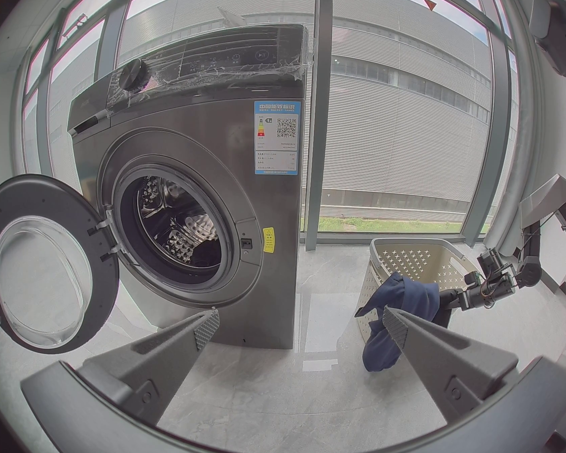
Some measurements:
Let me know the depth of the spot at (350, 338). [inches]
22.9

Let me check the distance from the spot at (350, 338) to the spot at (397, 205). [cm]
98.8

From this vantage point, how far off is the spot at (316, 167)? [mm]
873

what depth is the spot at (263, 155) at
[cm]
25.5

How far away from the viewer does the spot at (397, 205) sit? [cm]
111.9

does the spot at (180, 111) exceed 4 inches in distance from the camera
yes

